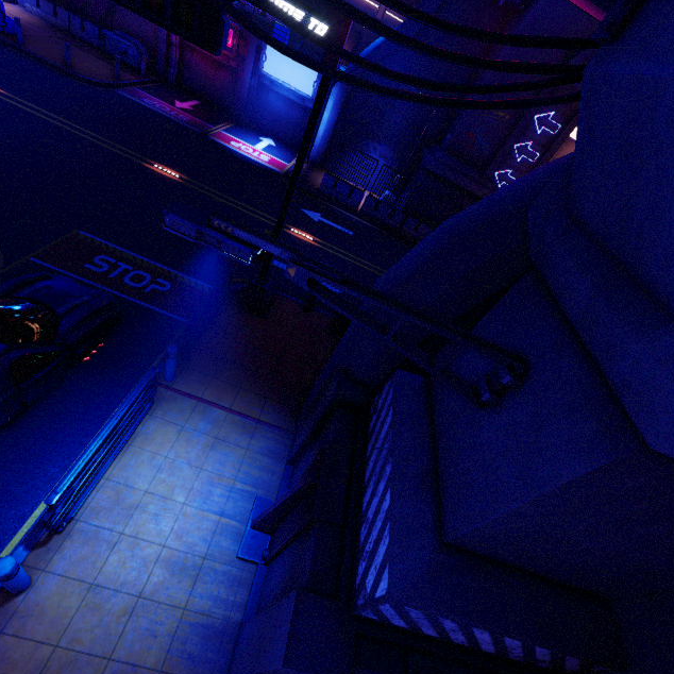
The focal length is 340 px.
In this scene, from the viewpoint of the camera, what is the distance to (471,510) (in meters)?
2.95

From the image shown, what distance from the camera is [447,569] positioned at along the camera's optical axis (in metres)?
3.16

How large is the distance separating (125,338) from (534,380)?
8722 millimetres

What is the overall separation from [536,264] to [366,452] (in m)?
3.38

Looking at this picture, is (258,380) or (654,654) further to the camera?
(258,380)

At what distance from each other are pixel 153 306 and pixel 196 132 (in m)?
14.3

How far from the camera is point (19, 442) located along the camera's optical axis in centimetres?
604

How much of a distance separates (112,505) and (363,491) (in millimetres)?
4417

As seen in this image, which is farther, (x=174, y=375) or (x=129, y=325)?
(x=129, y=325)

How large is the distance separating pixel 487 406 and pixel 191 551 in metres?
5.54

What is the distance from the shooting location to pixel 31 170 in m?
11.1

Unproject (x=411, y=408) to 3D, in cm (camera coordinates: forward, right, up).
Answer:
(453, 100, -96)

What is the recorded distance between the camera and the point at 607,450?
208cm

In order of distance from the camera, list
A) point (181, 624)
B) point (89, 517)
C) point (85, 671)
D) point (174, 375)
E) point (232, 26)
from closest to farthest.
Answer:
1. point (85, 671)
2. point (181, 624)
3. point (89, 517)
4. point (174, 375)
5. point (232, 26)

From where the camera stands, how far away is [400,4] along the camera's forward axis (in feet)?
13.9

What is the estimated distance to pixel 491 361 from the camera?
11.6 ft

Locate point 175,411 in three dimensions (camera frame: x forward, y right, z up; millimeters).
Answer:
(7353, -3487, -1621)

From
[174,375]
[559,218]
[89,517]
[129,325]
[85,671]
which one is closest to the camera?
[559,218]

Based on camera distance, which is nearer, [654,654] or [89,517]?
[654,654]

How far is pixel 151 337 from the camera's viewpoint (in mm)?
8616

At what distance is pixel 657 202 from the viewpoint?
1795mm

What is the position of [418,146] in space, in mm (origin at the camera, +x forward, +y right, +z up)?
(20928, 4987, 11719)

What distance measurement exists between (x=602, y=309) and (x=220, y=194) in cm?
1582
